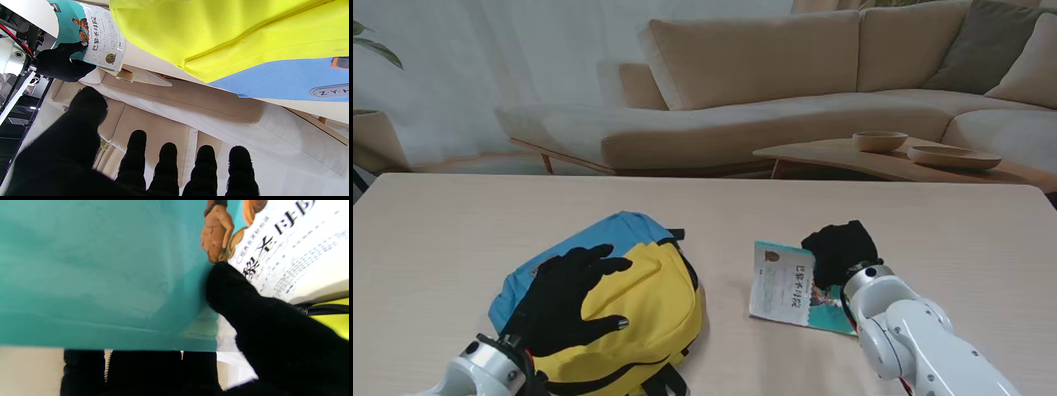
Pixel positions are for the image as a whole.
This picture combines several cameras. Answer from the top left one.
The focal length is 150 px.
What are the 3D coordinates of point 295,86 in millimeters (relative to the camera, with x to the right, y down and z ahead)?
(198, -23, 226)

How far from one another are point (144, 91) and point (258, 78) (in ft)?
1.878

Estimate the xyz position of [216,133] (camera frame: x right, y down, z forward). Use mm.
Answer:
(184, 121, 548)

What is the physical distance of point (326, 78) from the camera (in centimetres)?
18.5

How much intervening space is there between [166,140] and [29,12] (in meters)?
0.804

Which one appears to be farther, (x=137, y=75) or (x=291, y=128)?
(x=137, y=75)

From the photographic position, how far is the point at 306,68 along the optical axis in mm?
189

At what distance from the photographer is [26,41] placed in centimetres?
30.7

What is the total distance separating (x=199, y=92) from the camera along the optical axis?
2.044 ft

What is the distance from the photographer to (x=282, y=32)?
0.494ft

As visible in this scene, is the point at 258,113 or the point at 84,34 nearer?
the point at 84,34

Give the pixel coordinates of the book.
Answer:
(100, 35)

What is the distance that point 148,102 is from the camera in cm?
71.4

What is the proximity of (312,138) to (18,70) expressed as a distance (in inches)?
32.00

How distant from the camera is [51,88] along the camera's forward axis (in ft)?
3.307

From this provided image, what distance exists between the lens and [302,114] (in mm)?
490

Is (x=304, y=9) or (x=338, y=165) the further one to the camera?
(x=338, y=165)

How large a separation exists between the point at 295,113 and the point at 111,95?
2.774 ft
